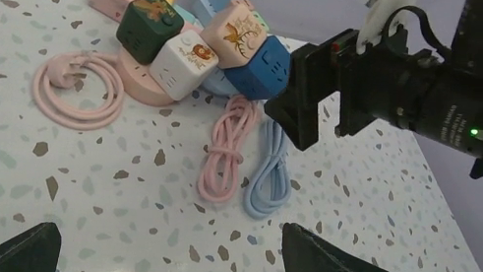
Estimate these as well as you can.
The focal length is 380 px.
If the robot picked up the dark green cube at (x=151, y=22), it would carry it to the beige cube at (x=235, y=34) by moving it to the right in the frame.
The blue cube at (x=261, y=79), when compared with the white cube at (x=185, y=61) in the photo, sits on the right.
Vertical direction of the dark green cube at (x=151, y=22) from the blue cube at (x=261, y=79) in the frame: up
